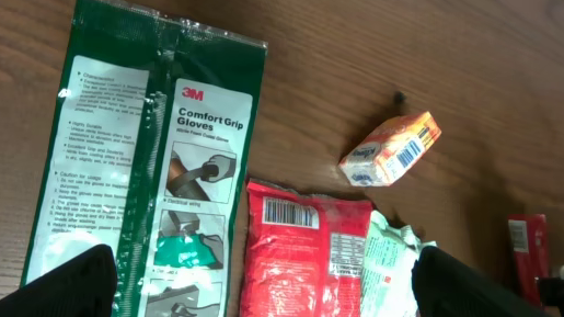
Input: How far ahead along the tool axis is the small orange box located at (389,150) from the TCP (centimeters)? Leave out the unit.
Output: 17.4
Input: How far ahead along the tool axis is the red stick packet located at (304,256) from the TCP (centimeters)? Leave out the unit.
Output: 12.8
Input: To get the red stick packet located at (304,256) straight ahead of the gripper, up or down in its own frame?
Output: down
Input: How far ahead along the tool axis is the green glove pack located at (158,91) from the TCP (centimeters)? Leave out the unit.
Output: 17.2
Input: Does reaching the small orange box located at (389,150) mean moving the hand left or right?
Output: right
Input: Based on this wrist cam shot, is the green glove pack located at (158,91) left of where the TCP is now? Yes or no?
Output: yes
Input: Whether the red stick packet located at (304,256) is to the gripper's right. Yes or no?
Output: yes
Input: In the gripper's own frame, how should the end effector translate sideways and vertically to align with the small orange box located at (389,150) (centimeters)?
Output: 9.9 right, 5.6 down
